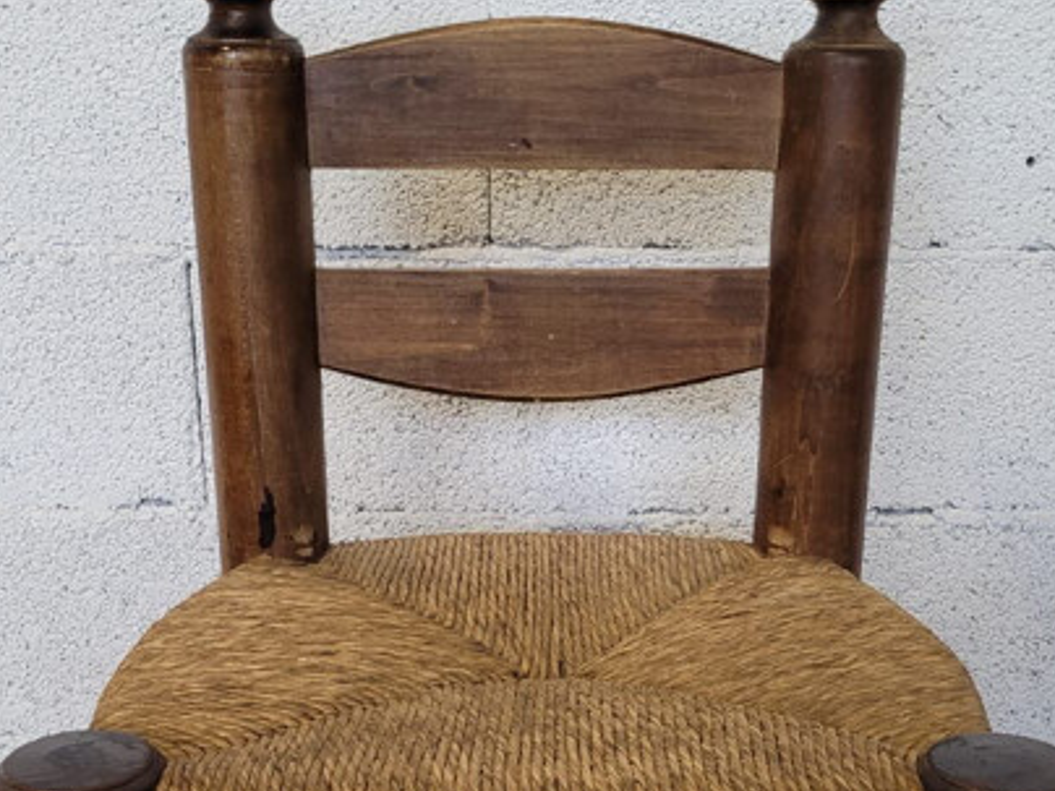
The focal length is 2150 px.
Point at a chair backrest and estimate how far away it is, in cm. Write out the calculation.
Pixel: (541, 131)
Opposite edges: (197, 210), (886, 204)
Apparent size = √((886 - 197)² + (210 - 204)²) = 689 px
True size ≈ 40.7 cm
Depth = focal length · true size / apparent size = 2150 · 40.7 / 689 = 127.0 cm
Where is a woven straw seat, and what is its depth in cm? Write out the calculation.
Pixel: (544, 698)
Opposite edges: (105, 698), (975, 698)
Apparent size = 975 - 105 = 870 px
True size ≈ 43.6 cm
Depth = focal length · true size / apparent size = 2150 · 43.6 / 870 = 107.7 cm
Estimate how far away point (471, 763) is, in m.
1.003
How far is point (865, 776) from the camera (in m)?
0.993
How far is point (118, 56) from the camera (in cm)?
148.5
